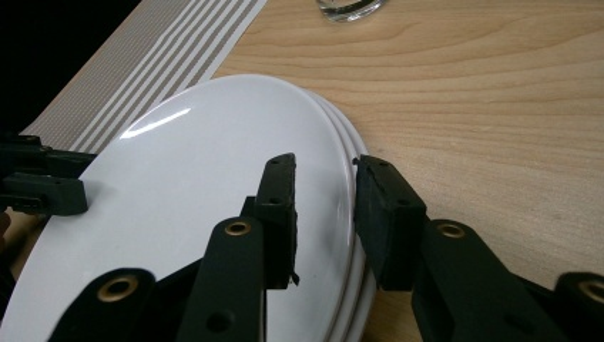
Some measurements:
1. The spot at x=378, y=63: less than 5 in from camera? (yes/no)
No.
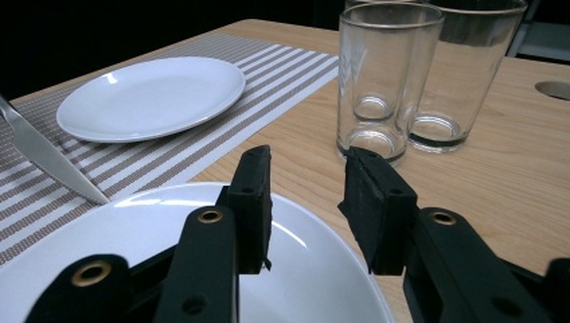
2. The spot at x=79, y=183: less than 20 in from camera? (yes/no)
Yes.
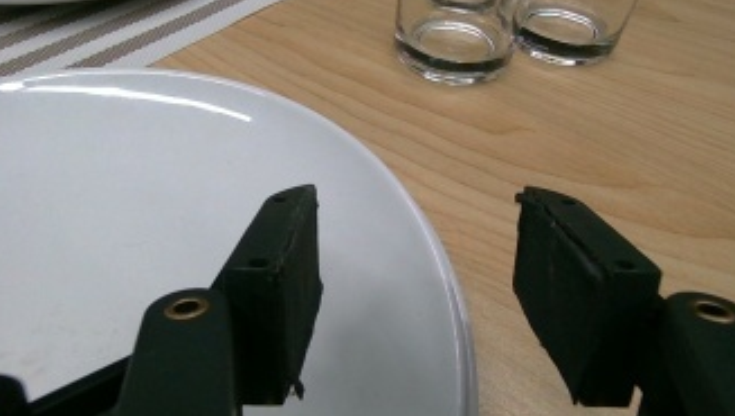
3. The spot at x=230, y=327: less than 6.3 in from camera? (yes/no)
Yes.
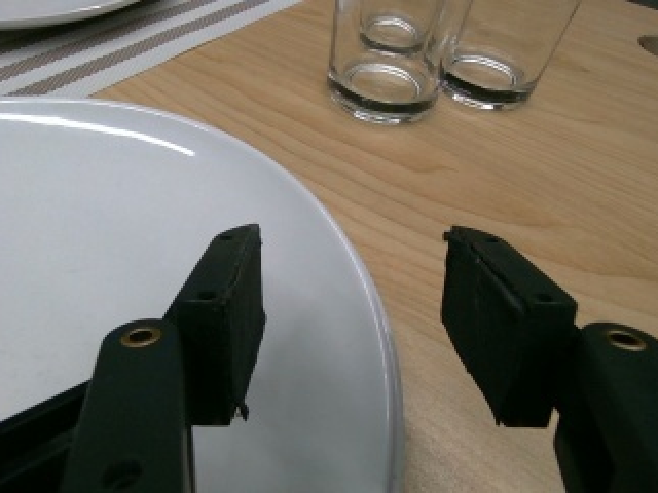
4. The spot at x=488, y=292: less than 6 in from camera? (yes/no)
Yes.
